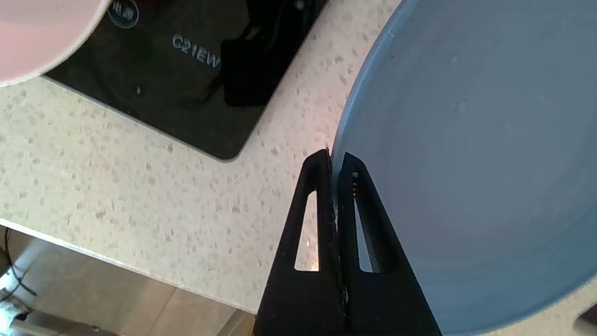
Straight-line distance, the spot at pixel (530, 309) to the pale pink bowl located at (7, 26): 28.5 centimetres.
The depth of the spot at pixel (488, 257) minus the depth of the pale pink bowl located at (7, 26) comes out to 6.6 centimetres.
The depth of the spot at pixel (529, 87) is 16.4 centimetres.
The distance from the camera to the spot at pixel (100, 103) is 16.5 centimetres.
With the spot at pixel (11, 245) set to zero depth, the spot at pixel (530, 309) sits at -107.4 centimetres.
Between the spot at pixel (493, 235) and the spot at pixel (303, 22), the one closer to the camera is the spot at pixel (303, 22).
